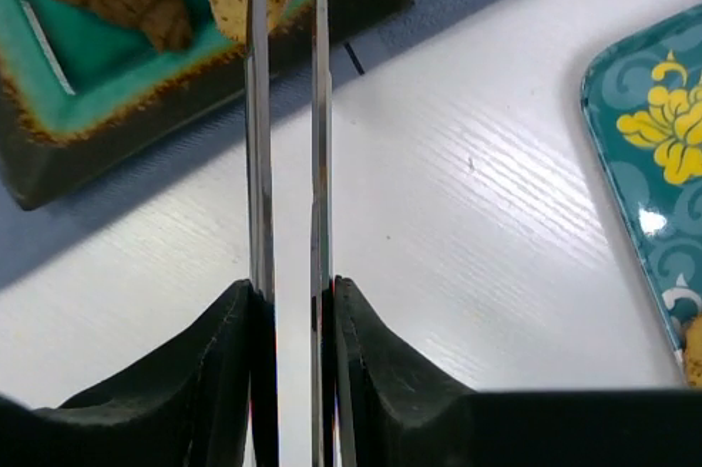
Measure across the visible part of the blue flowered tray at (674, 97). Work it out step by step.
Actual size ~ 14.3 cm
Edge pixels: (674, 17), (674, 345)
Size in pixels = 345 - 17 = 328 px
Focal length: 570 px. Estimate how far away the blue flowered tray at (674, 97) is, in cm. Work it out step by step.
Depth = focal length * actual size / size in pixels = 570 * 14.3 / 328 = 24.9 cm
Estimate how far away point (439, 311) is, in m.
0.276
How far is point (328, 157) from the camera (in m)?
0.270
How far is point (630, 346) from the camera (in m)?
0.267
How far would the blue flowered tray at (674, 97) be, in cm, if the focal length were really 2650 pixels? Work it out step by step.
Depth = focal length * actual size / size in pixels = 2650 * 14.3 / 328 = 115.5 cm
